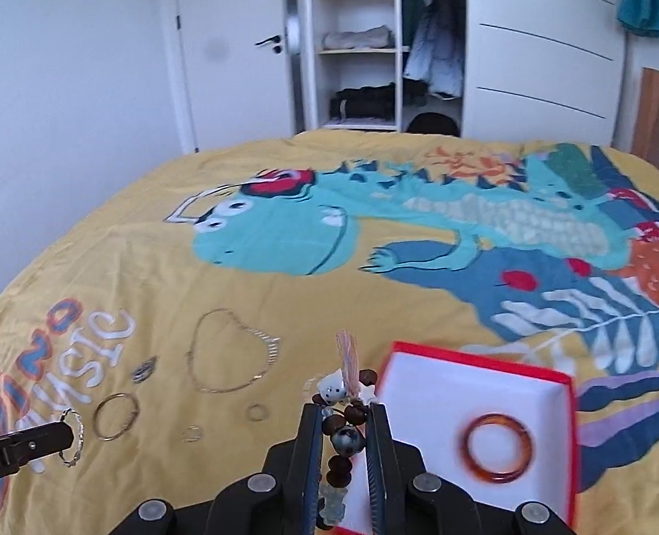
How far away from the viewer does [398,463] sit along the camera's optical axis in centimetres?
8.1

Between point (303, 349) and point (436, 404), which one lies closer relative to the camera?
point (436, 404)

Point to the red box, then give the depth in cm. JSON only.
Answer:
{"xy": [568, 433], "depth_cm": 26.1}

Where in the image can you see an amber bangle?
(497, 448)

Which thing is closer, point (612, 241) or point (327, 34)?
point (612, 241)

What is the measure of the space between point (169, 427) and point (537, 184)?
970mm

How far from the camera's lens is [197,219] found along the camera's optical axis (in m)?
0.746

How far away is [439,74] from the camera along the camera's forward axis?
4.360ft

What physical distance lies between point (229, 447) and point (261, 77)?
2.069 metres

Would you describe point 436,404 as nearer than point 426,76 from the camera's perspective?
Yes

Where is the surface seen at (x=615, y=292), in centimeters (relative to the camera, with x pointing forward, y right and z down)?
(45.0, 47.4, 1.9)

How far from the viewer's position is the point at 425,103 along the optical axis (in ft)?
5.145

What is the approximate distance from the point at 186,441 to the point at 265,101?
2.040 m

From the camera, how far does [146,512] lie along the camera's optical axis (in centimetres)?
5.7

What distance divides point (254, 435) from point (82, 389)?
0.267 m

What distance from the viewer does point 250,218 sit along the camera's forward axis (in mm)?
719

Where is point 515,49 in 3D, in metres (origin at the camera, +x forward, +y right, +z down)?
(1.144, 0.750, -0.959)

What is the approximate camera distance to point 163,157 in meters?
2.204

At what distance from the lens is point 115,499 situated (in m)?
0.254
